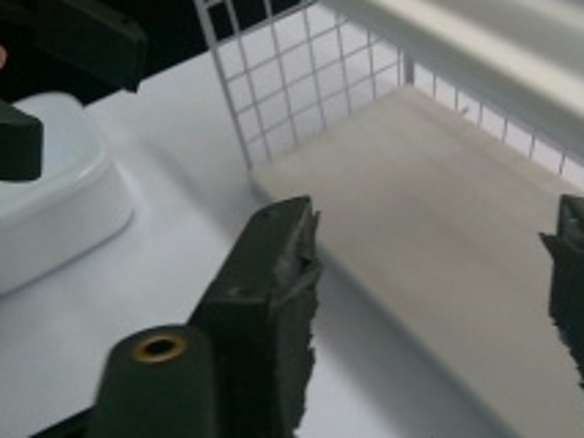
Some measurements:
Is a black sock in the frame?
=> Nope
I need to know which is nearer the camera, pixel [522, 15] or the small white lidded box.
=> Pixel [522, 15]
